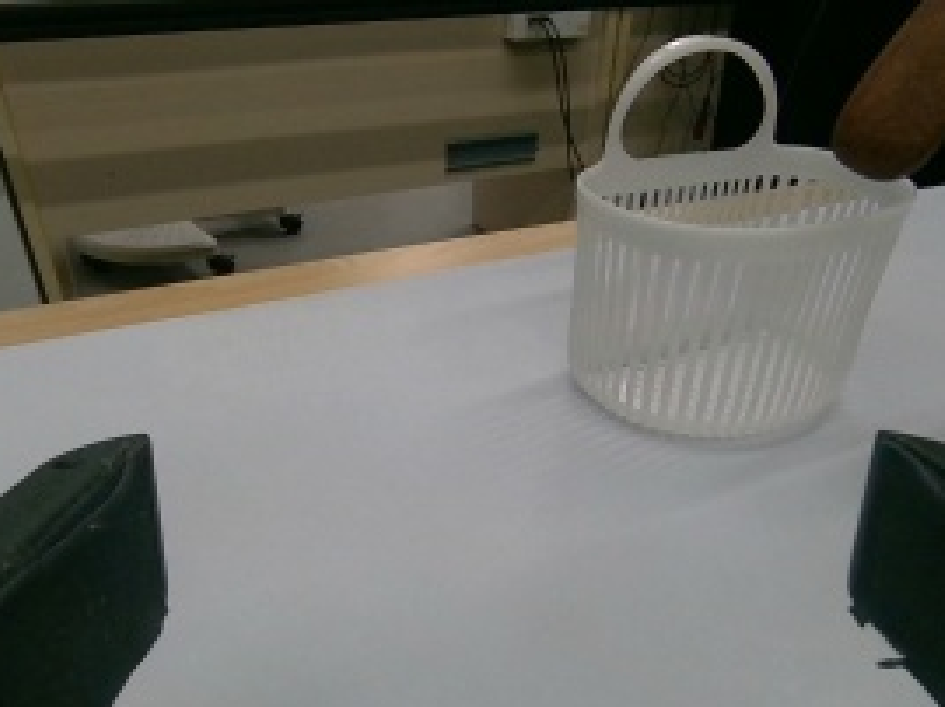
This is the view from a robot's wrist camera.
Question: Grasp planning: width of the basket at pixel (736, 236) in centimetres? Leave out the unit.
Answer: 12.1

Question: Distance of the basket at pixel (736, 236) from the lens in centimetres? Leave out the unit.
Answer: 26.3

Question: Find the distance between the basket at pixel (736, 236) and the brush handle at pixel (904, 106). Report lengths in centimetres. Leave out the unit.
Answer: 6.0

